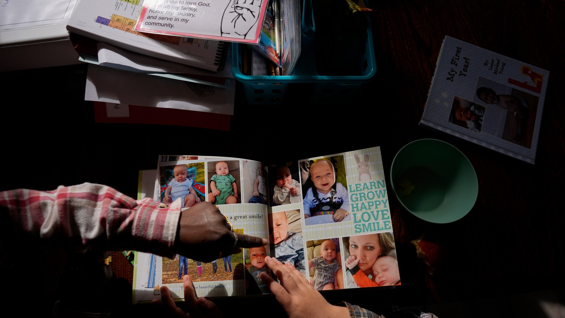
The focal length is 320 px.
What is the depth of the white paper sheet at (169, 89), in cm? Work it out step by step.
Edge pixels: (86, 81), (234, 97)
True size ≈ 31.9 cm
Apparent size = √((234 − 86)² + (97 − 81)²) = 149 px
Distance = focal length × true size / apparent size = 320 × 31.9 / 149 = 68.5 cm
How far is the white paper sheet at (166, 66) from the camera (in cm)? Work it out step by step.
Edge pixels: (97, 56), (231, 63)
True size ≈ 26.4 cm
Apparent size = √((231 − 97)² + (63 − 56)²) = 134 px
Distance = focal length × true size / apparent size = 320 × 26.4 / 134 = 63.0 cm
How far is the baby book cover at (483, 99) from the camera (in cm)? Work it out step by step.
Edge pixels: (432, 79), (541, 117)
True size ≈ 27.0 cm
Apparent size = √((541 − 432)² + (117 − 79)²) = 115 px
Distance = focal length × true size / apparent size = 320 × 27.0 / 115 = 75.1 cm
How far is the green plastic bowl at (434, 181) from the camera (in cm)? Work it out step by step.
Edge pixels: (390, 181), (477, 181)
True size ≈ 18.5 cm
Apparent size = 477 − 390 = 87 px
Distance = focal length × true size / apparent size = 320 × 18.5 / 87 = 68.0 cm
